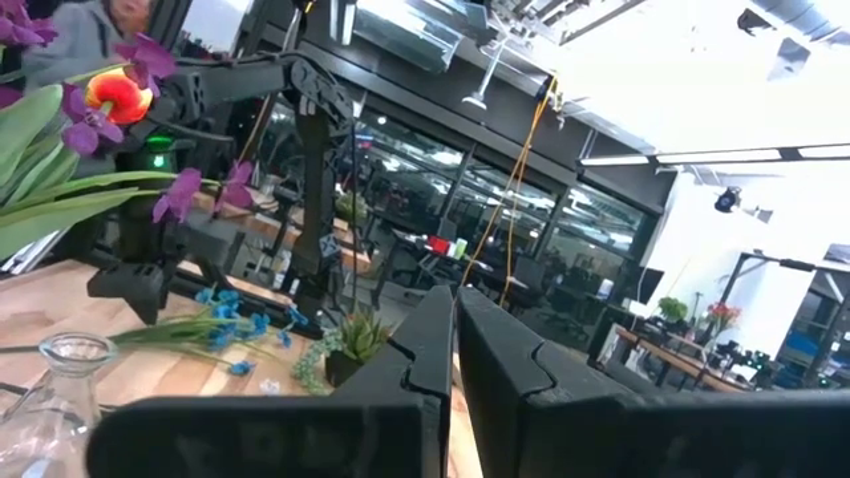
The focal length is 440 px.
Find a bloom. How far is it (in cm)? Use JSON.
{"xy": [93, 126], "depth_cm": 20.9}
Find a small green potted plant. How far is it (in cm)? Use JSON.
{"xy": [364, 333], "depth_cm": 57.9}
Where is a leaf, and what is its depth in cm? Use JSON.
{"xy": [24, 117], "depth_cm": 17.6}
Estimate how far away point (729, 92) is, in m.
3.24
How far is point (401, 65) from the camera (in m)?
4.31
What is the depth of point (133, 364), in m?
0.47
